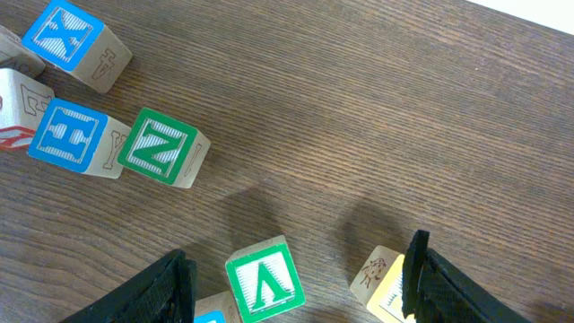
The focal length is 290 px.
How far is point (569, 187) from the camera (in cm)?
17.8
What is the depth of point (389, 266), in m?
0.141
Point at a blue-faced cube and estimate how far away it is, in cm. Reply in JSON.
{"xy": [216, 309], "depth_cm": 13.2}
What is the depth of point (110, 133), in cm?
14.5
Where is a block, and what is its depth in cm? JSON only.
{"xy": [68, 37], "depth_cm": 14.5}
